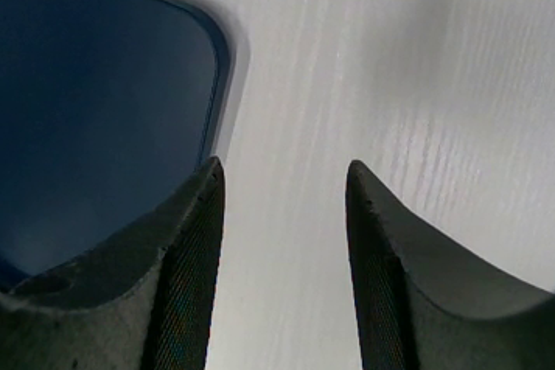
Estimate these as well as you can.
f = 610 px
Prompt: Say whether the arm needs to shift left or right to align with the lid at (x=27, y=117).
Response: Left.

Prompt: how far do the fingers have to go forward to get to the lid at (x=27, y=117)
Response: Approx. 99mm.

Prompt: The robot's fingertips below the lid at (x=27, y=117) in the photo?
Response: Yes.

